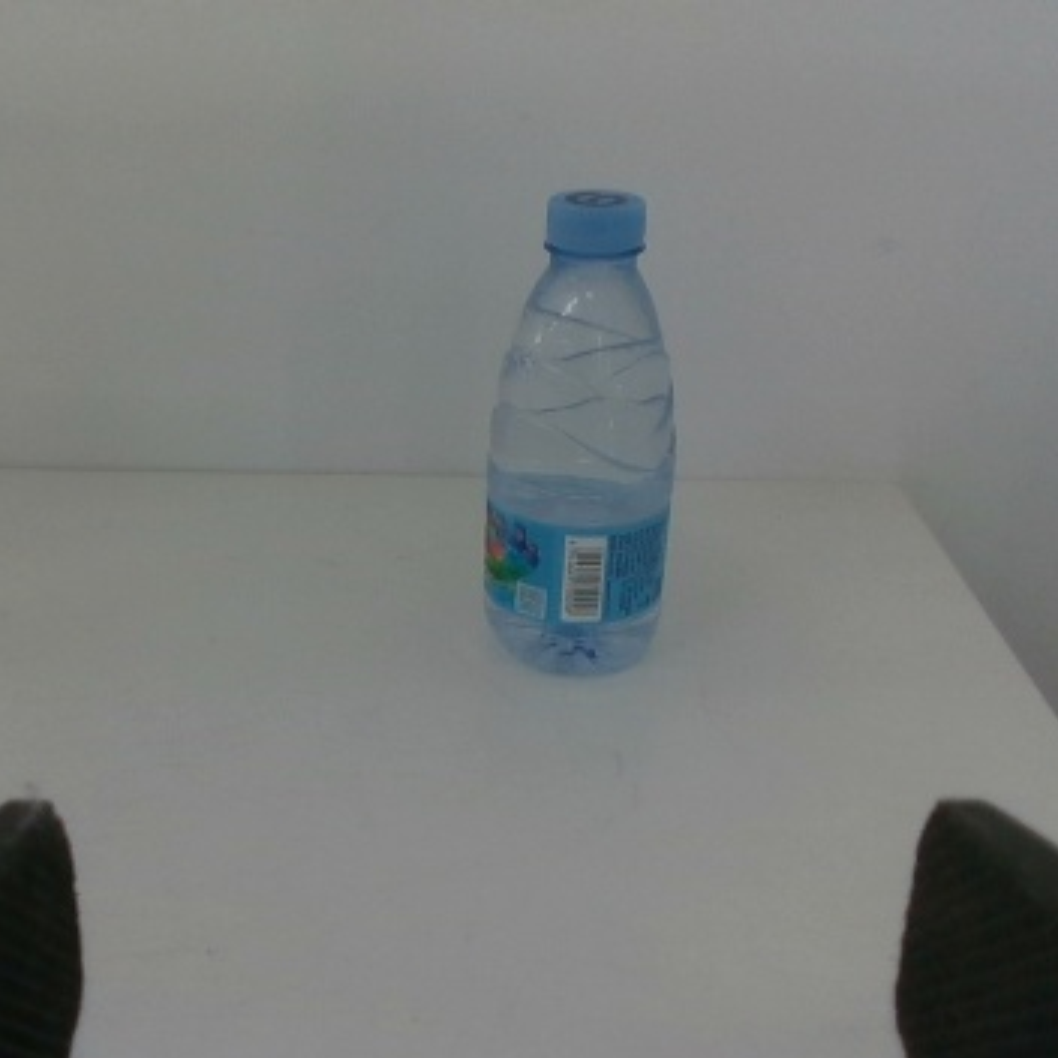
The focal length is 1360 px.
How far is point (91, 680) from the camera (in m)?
0.483
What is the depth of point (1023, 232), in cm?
58.7
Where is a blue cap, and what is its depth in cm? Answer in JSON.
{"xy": [596, 220], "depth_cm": 42.4}
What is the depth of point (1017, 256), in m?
0.592
